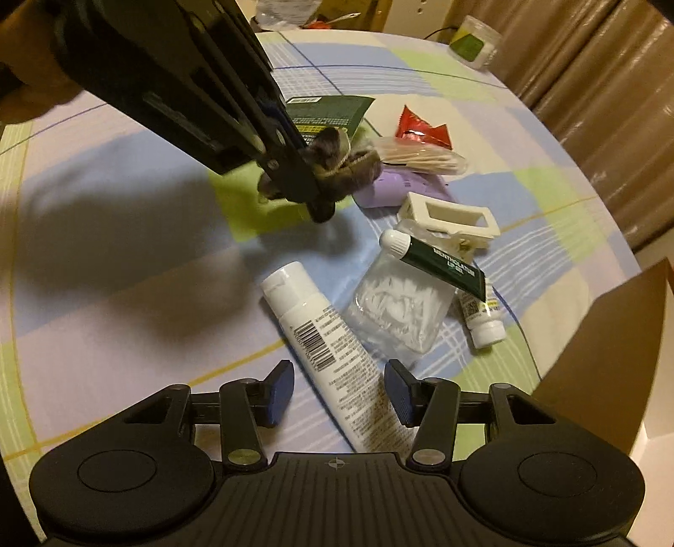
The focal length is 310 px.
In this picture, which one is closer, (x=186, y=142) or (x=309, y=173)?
(x=186, y=142)

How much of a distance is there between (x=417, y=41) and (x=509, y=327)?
55.7 cm

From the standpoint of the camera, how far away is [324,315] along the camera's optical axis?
161 millimetres

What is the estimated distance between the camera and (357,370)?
16.1cm

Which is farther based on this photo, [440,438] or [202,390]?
[202,390]

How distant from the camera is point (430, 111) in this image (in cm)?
33.3

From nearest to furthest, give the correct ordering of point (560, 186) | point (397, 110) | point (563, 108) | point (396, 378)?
1. point (396, 378)
2. point (397, 110)
3. point (560, 186)
4. point (563, 108)

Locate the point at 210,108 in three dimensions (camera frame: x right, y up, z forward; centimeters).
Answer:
(-3.4, 4.9, 7.0)

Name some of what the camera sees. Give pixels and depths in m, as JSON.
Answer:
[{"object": "white tube", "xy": [333, 345], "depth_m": 0.158}, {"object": "scrunchie", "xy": [350, 162], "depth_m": 0.155}]

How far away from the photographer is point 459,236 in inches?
8.54

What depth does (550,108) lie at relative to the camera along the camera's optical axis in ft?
3.255

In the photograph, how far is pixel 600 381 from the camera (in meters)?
0.140

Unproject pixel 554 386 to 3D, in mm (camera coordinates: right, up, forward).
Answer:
(165, -72, 188)

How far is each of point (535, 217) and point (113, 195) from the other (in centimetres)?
41.4

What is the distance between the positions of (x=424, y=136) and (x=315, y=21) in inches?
39.79

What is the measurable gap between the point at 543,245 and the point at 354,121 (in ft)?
0.787

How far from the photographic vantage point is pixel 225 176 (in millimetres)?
210

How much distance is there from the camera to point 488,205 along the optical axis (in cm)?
28.4
